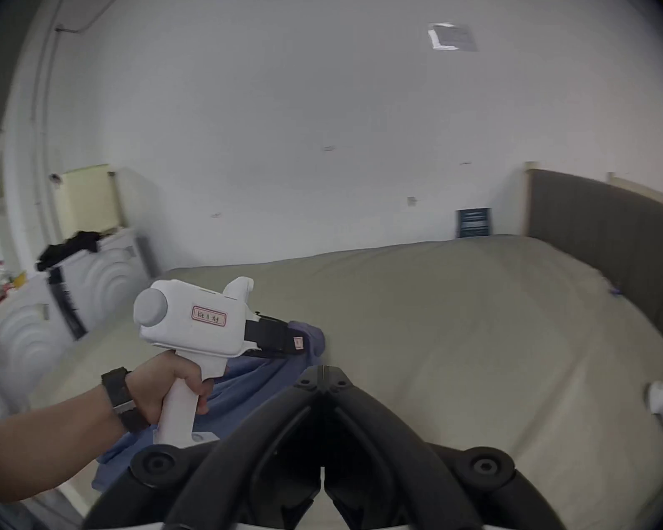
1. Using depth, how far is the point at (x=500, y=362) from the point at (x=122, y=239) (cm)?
Somewhere around 172.6cm.
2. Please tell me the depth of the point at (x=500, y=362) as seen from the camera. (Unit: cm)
Looks like 35.4cm.
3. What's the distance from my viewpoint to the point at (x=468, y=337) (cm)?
Roughly 43.8cm.
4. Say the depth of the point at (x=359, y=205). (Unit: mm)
I'd estimate 1052mm.
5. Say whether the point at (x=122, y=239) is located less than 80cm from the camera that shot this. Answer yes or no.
No.
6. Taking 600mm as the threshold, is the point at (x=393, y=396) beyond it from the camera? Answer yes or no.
No.
